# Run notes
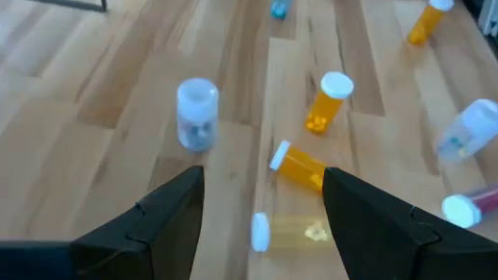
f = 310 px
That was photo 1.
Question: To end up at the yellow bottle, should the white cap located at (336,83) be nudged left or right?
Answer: right

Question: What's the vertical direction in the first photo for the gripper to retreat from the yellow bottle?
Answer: down

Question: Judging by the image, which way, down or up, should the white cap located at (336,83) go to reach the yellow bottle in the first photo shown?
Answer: up

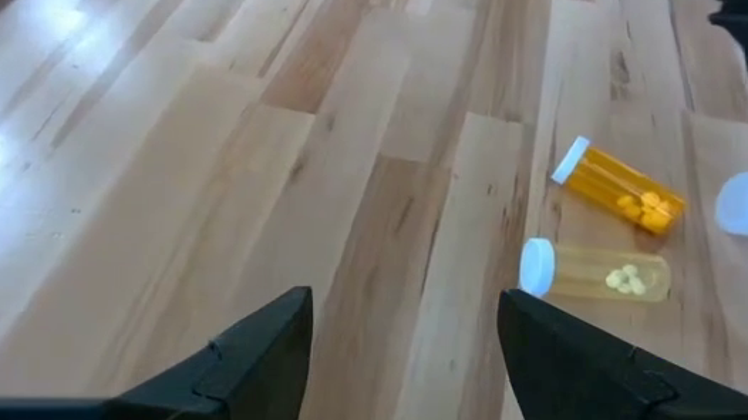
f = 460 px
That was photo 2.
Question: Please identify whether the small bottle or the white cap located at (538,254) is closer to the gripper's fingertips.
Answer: white cap

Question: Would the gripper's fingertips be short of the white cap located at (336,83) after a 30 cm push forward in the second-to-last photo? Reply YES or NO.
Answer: NO

